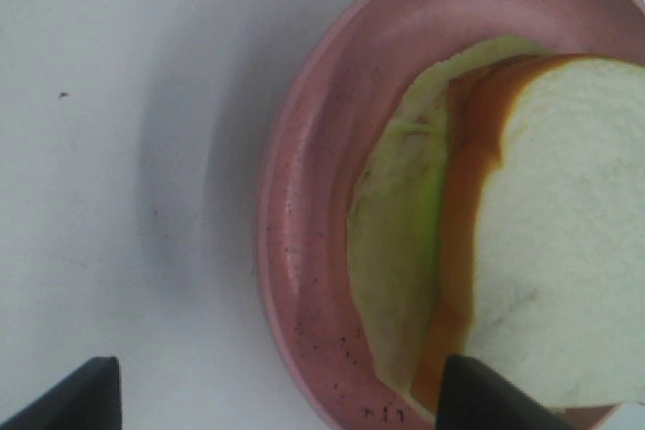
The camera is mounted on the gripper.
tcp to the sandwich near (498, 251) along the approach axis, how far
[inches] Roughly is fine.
It's 3 inches.
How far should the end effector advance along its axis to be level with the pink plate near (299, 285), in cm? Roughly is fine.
Around 10 centimeters to go.
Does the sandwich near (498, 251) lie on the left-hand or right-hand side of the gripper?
Easy: right.
